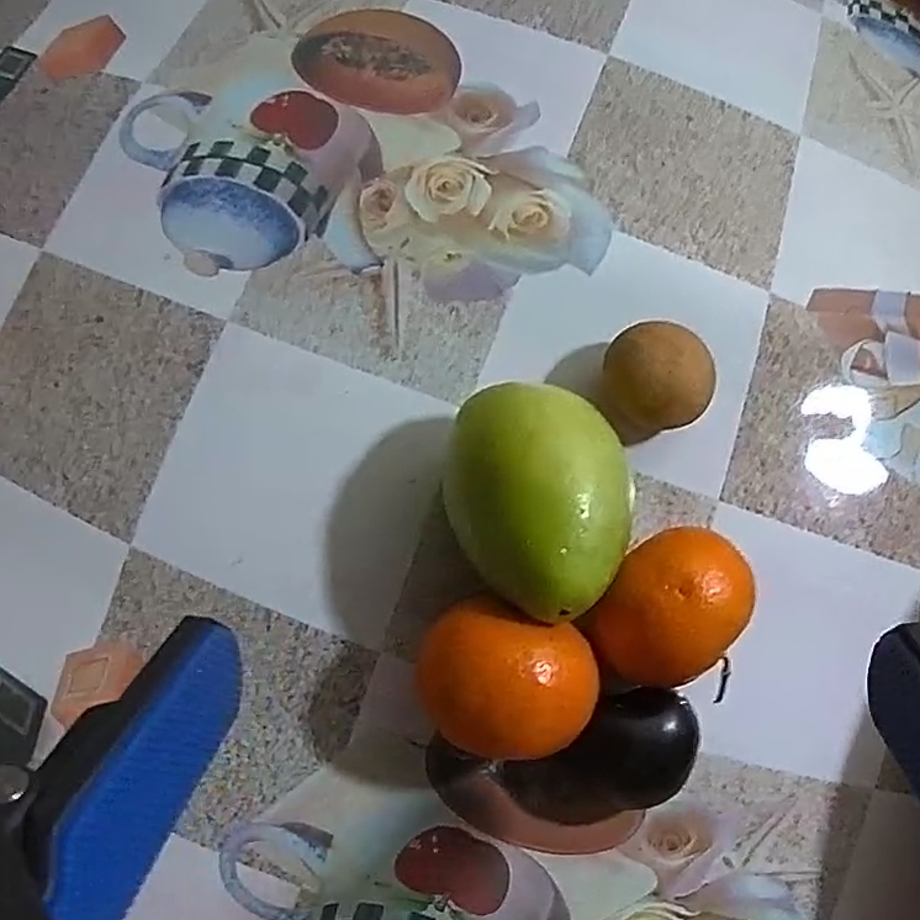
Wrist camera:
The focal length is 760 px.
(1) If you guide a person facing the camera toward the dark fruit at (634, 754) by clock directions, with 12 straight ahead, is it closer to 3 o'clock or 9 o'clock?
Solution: 9 o'clock
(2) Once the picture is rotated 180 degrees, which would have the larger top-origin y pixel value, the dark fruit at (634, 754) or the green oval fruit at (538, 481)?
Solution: the green oval fruit
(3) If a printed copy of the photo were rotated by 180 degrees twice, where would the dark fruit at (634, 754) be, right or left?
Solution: right
